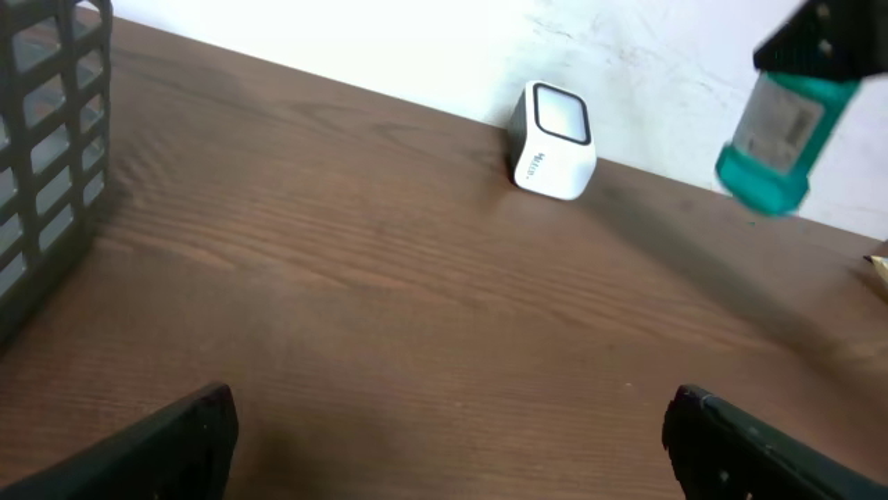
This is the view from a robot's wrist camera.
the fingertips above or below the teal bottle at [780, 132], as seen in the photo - below
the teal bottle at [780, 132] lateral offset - right 0.244m
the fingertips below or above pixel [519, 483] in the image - above
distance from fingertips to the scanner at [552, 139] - 0.432m
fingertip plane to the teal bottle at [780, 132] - 0.261m
